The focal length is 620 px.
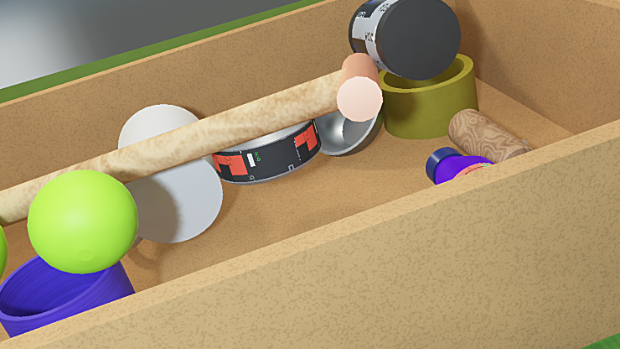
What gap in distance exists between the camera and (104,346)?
0.258 m

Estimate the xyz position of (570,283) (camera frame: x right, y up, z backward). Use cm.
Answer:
(13.0, -5.4, -31.0)

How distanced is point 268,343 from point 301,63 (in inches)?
15.85

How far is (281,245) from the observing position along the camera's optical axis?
270 mm

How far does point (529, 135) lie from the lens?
0.530 m

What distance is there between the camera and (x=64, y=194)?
1.083 ft

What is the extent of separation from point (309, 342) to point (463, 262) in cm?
8.0

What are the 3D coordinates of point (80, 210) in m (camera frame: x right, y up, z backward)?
(-0.122, -0.019, -0.327)

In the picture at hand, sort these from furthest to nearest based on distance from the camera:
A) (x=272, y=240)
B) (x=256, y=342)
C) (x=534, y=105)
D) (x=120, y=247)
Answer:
1. (x=534, y=105)
2. (x=272, y=240)
3. (x=120, y=247)
4. (x=256, y=342)

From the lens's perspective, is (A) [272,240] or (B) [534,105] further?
(B) [534,105]

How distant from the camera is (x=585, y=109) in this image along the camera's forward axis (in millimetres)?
487

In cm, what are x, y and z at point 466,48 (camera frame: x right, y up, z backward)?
(16.6, 13.4, -66.0)

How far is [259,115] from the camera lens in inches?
16.28

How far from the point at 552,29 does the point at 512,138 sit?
100 mm

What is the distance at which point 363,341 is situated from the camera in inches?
11.51

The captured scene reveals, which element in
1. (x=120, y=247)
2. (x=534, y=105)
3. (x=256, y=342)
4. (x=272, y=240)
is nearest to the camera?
(x=256, y=342)

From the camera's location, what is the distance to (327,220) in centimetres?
49.4

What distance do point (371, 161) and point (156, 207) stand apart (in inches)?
7.71

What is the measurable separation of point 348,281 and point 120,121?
407 mm

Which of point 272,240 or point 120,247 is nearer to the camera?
point 120,247

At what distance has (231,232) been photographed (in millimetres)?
513

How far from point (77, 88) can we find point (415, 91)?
31.7cm
